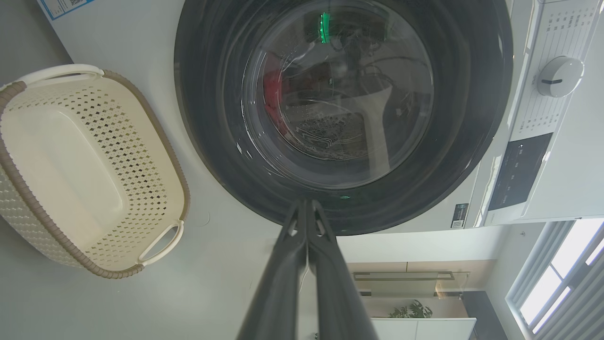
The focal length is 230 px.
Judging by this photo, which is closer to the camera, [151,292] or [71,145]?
[71,145]

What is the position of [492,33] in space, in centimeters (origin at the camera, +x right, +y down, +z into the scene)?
(21.0, -16.1, 24.3)

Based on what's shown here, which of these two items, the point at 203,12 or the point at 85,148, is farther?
the point at 85,148

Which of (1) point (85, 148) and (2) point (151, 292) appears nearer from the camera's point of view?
(1) point (85, 148)

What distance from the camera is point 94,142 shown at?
39.5 centimetres

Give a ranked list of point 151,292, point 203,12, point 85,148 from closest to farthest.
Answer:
point 203,12
point 85,148
point 151,292

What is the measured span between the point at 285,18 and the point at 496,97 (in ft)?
0.941

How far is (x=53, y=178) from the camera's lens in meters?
0.356

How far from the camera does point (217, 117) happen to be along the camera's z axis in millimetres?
360

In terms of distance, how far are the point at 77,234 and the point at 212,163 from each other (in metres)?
0.260

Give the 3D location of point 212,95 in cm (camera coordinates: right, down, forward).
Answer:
(-13.4, -12.5, 34.2)

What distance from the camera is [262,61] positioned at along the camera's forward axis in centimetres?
34.9

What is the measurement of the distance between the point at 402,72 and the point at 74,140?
0.549 meters

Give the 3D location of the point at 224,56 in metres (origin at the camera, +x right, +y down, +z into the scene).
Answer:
(-0.109, -0.173, 0.322)

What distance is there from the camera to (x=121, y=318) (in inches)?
19.01

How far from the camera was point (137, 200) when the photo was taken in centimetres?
43.0

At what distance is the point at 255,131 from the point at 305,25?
0.177 meters

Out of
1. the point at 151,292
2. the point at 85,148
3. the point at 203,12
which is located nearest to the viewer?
the point at 203,12

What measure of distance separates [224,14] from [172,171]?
27.9cm

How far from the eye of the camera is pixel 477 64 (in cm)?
26.7

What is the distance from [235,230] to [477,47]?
525 millimetres

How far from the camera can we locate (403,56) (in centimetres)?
32.4

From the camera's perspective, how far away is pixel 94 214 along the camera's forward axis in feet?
1.351
